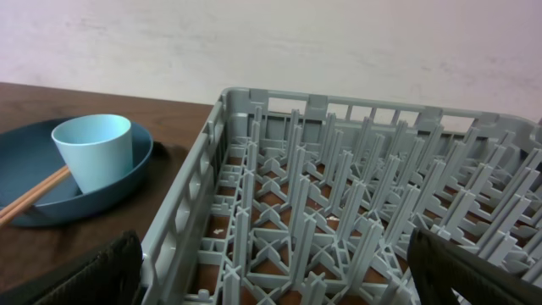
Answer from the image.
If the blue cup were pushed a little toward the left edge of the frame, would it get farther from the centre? yes
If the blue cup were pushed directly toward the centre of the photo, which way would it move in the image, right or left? right
